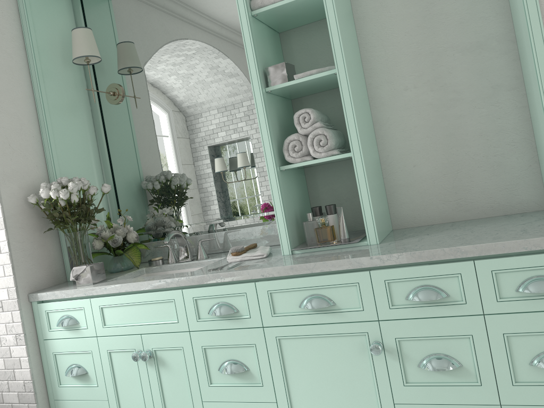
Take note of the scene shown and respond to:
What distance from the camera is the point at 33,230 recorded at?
284cm

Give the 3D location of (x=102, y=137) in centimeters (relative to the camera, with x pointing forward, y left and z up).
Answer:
(335, 121, 33)

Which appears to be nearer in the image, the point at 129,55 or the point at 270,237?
the point at 270,237

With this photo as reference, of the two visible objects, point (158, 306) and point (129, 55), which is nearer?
point (158, 306)

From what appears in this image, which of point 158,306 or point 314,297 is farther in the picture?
point 158,306

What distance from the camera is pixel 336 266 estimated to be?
2010 mm

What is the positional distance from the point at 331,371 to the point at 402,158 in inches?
46.7

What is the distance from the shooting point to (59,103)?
10.2 feet

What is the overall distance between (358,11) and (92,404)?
8.62 feet

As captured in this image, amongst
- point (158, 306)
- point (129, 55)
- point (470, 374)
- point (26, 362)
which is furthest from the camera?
point (129, 55)

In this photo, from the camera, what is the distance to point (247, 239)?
9.70 ft

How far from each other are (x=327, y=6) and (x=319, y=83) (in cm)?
39

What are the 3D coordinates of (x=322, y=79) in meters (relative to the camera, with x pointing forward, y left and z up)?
(2.39, -0.26, 0.53)

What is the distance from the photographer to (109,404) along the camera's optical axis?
8.38 feet

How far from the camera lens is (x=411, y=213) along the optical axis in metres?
2.58

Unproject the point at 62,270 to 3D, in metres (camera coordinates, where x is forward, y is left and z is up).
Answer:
(2.98, 1.33, -0.54)

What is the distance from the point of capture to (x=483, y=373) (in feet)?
5.96

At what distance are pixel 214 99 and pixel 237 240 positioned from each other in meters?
0.91

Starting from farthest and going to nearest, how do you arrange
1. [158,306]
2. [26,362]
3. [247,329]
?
[26,362] → [158,306] → [247,329]

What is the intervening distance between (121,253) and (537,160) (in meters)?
2.45

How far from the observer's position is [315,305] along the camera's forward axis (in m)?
2.03

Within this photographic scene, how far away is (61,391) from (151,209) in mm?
1208

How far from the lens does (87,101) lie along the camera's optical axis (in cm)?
335
